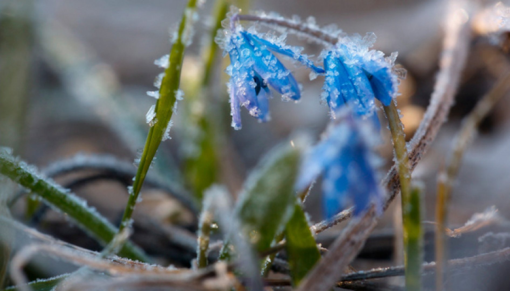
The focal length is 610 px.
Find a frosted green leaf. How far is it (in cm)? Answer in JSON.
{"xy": [300, 245], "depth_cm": 10.7}
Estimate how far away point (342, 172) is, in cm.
9.3
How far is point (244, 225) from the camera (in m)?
0.103
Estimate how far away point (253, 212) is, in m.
0.102
